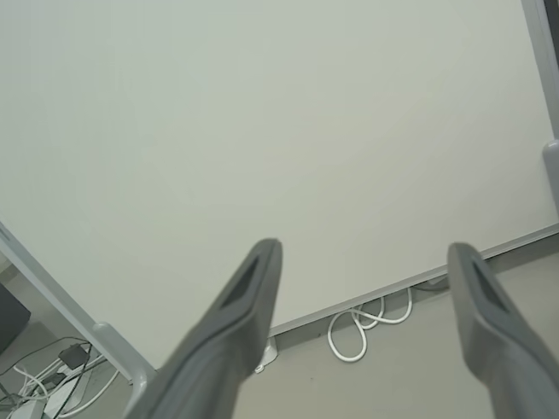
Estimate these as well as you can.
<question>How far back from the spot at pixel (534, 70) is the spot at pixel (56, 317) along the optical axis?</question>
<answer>134.4cm more distance.</answer>
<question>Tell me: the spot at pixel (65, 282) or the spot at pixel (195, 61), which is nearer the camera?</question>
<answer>The spot at pixel (195, 61) is the nearer one.</answer>
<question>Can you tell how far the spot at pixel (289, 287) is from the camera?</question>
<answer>82.6cm or so.</answer>
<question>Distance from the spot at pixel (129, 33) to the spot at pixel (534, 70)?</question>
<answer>59.8cm</answer>
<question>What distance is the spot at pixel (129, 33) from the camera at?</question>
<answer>It's roughly 66.5cm from the lens.</answer>
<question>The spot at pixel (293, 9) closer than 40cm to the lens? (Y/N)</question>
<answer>N</answer>
